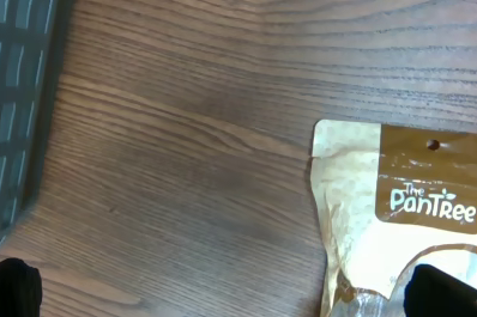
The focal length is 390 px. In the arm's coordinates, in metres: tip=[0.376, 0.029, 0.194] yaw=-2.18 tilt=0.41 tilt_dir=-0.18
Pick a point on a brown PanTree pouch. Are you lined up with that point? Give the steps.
Brown PanTree pouch: pixel (436, 197)
Spot straight below the gripper: (265, 168)
Error right in the picture ≈ 0.110 m
Error up in the picture ≈ -0.012 m
Picture right, in the arm's axes = (cos(yaw), sin(yaw)) = (cos(-2.18), sin(-2.18)) = (-0.572, -0.820)
Picture up, in the arm's axes = (-sin(yaw), cos(yaw)) = (0.820, -0.572)
Move = error right × picture right + error up × picture up = 0.110 × (-0.572, -0.820) + (-0.012) × (0.820, -0.572) = (-0.073, -0.083) m
Target = tip + move = (0.376, 0.029) + (-0.073, -0.083) = (0.303, -0.054) m
Distance to move = √((-0.073)² + (-0.083)²) = 0.111 m
Lined up (within 0.02 m)? 0.111 ≥ 0.02, so no
